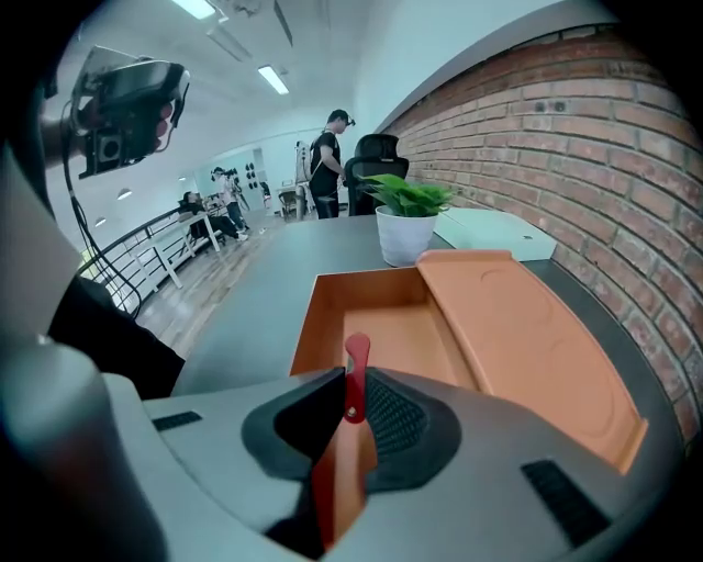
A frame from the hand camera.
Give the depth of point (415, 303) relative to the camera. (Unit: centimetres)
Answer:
Approx. 22.3 centimetres
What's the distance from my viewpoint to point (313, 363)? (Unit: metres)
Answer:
Approx. 0.153 metres
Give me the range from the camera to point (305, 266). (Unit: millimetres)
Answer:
Approx. 345 millimetres
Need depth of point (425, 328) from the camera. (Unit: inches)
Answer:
Approx. 7.5 inches
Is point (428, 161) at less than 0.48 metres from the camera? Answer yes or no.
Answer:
No
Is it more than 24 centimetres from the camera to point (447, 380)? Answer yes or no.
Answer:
No
